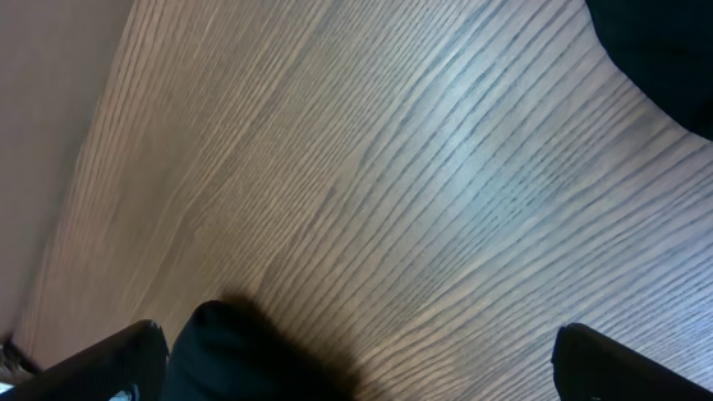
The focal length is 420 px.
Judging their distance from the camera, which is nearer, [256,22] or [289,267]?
[256,22]

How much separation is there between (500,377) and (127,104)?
1.392 feet

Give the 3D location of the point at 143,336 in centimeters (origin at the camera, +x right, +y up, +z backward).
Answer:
(-4.5, -2.9, -8.7)

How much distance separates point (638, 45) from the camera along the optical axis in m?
0.225

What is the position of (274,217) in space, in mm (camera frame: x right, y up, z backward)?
(-74, -15, -373)

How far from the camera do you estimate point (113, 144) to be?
1.439 feet

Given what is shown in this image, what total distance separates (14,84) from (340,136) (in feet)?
0.970

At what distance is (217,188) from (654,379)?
37.4 cm

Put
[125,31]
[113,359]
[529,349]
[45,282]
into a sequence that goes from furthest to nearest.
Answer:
1. [45,282]
2. [125,31]
3. [529,349]
4. [113,359]

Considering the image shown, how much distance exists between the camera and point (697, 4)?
210mm

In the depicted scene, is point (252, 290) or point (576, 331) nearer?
point (576, 331)

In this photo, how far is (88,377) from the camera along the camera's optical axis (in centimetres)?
7.0

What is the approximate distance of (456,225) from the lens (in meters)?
0.304

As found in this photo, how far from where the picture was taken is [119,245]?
18.93 inches

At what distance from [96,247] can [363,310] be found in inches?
13.88

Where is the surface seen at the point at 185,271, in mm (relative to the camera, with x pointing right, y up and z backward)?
(-182, -76, -444)

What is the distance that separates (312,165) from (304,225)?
55mm

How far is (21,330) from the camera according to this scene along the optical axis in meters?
0.644

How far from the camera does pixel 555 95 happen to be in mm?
254

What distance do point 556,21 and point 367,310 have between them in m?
0.258

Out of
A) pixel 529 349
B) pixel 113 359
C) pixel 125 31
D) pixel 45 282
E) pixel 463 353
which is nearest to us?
pixel 113 359

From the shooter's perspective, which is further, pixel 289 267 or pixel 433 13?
pixel 289 267

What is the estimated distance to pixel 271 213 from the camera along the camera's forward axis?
373 mm
